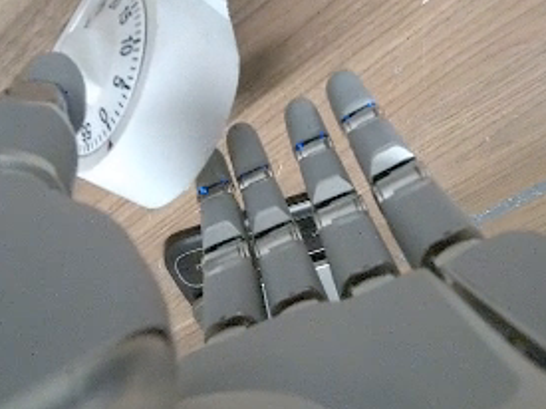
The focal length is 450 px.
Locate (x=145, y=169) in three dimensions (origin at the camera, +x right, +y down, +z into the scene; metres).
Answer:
(-0.045, -0.011, 0.155)

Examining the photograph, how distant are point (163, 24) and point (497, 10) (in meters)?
0.190

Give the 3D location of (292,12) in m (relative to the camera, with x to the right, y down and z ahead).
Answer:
(0.009, -0.088, 0.221)

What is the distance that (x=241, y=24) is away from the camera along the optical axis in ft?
0.723

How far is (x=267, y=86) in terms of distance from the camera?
9.86 inches

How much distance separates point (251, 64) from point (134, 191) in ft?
0.349

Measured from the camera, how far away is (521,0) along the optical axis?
9.56 inches

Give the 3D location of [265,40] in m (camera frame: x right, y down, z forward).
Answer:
(-0.005, -0.078, 0.230)

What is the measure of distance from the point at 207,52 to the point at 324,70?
10.9 centimetres

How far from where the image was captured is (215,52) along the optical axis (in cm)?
15.8

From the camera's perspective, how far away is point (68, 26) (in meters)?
0.199

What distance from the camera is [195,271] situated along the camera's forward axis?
33.7 centimetres

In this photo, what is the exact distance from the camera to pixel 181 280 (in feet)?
1.122

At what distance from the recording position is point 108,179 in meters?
0.158

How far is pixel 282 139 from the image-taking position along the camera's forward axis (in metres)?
0.283

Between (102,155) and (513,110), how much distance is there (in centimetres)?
27.1
